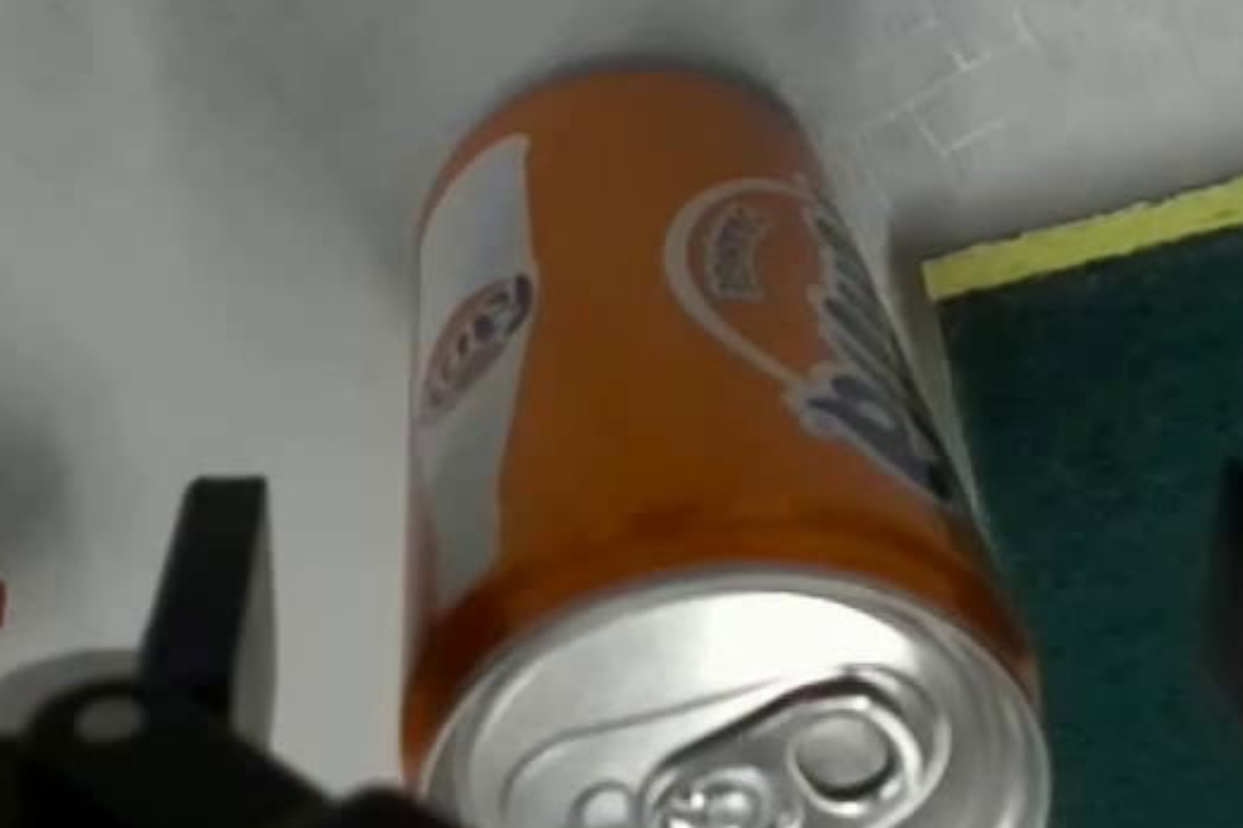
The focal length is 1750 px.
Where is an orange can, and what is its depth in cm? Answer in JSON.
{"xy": [721, 666], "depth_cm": 14.3}
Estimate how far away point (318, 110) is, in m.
0.224
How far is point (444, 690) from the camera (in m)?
0.148
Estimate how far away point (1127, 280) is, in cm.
22.4
